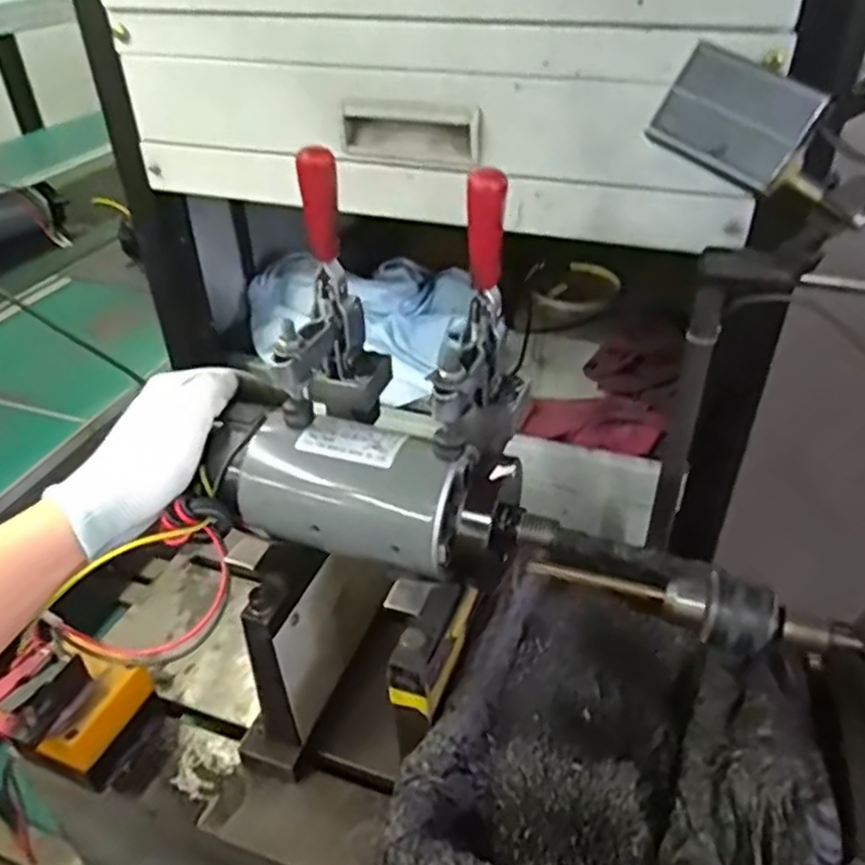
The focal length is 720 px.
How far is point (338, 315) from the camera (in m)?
0.408
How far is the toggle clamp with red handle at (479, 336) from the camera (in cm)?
39.7
